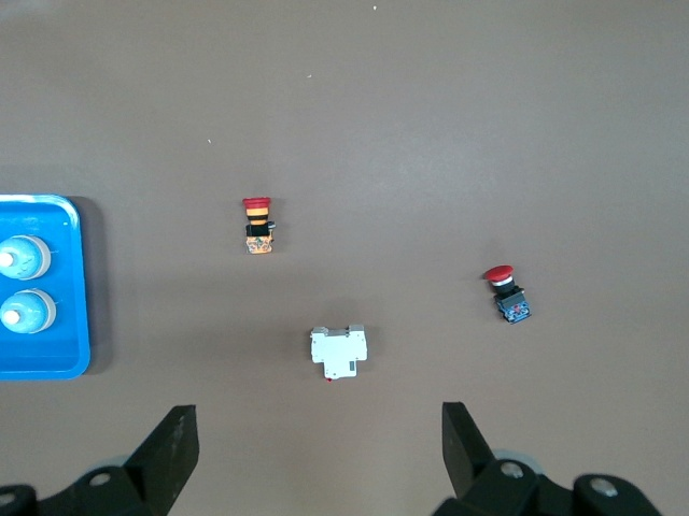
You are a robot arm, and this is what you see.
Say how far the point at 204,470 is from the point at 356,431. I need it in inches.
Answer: 9.7 inches
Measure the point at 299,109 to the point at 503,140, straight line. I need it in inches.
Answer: 11.4 inches
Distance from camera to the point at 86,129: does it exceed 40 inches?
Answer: nope
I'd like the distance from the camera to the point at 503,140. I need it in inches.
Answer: 23.1 inches
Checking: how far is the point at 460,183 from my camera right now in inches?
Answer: 23.3 inches
